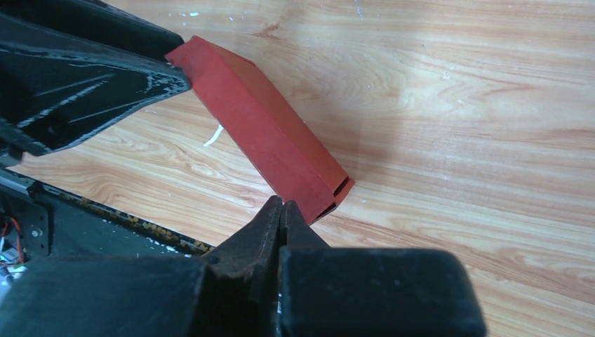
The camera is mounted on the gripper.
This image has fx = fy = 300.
Operator: Which lies at the greater depth: the spot at pixel (123,59) or the spot at pixel (126,45)?
Robot: the spot at pixel (126,45)
Operator: Distance to the spot at pixel (372,64) exceeds distance to the spot at pixel (218,111) by how much?
Robot: 5.1 cm
Operator: Let me check the distance from the spot at pixel (126,45) to the spot at pixel (123,59).
Robot: 3.2 cm
Operator: Say the depth of the spot at pixel (330,116).
Robot: 23.7 cm
Operator: Which one is deeper in the image, the spot at pixel (182,54) or the spot at pixel (250,205)?
Robot: the spot at pixel (250,205)
